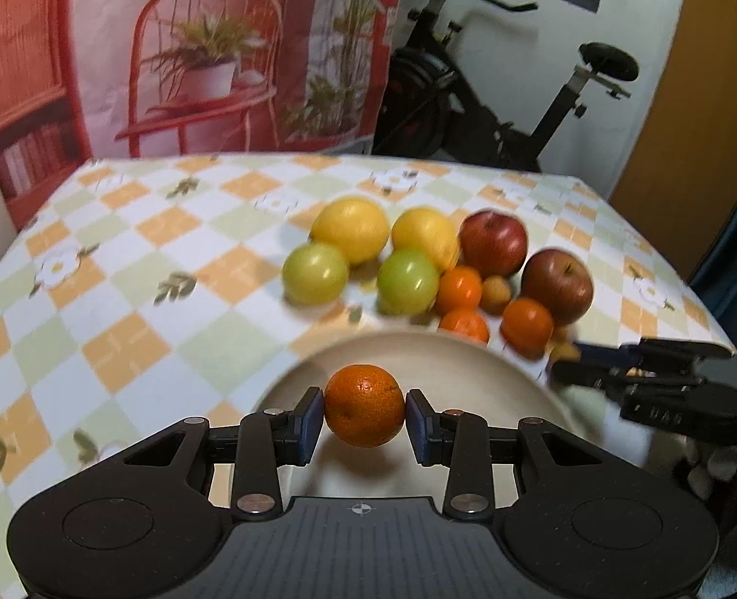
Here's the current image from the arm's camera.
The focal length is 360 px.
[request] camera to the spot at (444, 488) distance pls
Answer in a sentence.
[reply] The distance between the lens and the spot at (444, 488) is 17.9 cm.
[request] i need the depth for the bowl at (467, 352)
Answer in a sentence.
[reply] The estimated depth of the bowl at (467, 352) from the camera is 22.7 cm.
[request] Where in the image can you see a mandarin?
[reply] (364, 404)
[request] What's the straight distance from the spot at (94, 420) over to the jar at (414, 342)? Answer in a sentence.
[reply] No jar in view, so I can't say.
